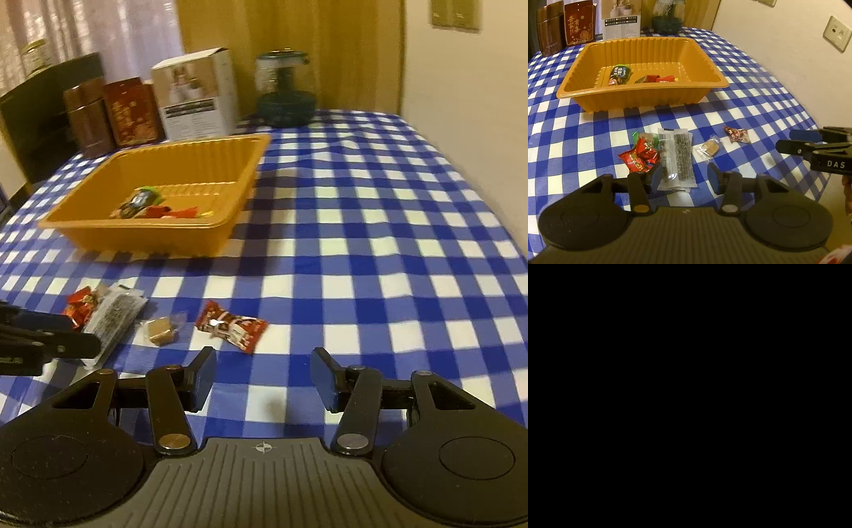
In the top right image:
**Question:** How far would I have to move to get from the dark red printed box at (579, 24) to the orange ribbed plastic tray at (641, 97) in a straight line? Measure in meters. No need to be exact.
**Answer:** 0.43 m.

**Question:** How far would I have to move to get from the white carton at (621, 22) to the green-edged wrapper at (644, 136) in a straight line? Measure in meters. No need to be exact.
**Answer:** 0.42 m.

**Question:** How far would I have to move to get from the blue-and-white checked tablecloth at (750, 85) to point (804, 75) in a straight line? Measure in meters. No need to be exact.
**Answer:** 0.21 m.

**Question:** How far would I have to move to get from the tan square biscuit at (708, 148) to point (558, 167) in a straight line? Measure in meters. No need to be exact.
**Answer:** 0.22 m.

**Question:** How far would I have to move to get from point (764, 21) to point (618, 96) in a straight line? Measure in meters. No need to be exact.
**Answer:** 0.58 m.

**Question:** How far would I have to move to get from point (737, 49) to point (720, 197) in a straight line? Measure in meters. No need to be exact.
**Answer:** 0.60 m.

